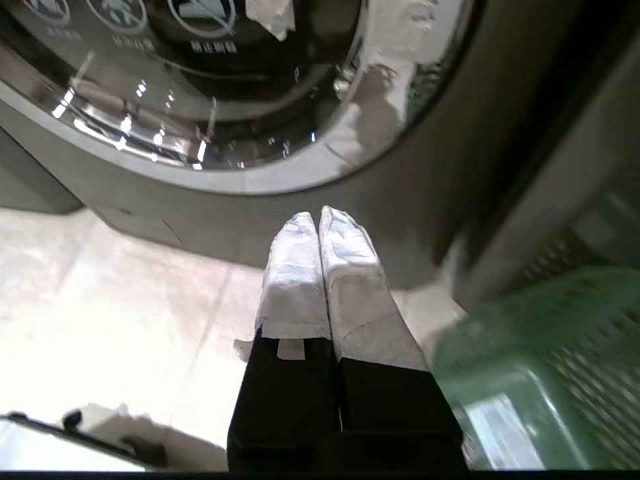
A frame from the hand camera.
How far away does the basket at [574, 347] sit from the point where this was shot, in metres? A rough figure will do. 0.65 m
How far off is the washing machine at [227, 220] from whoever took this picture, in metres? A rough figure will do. 0.67 m
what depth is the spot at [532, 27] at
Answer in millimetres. 321 mm
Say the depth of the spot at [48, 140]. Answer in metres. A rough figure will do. 0.57 m
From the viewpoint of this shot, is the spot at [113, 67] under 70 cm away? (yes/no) yes
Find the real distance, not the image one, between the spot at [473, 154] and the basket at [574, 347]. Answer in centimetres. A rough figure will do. 37 cm
